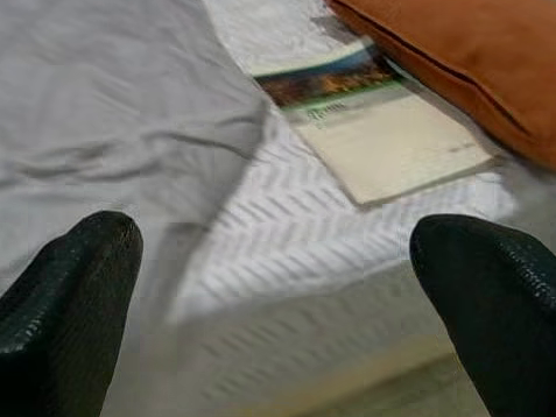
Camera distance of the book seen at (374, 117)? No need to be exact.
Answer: About 23 inches.
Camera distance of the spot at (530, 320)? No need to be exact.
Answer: About 3 inches.
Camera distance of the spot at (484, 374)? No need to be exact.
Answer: About 3 inches.
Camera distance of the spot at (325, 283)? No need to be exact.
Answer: About 17 inches.
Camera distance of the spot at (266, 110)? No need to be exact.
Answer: About 22 inches.
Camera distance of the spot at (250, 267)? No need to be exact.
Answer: About 17 inches.
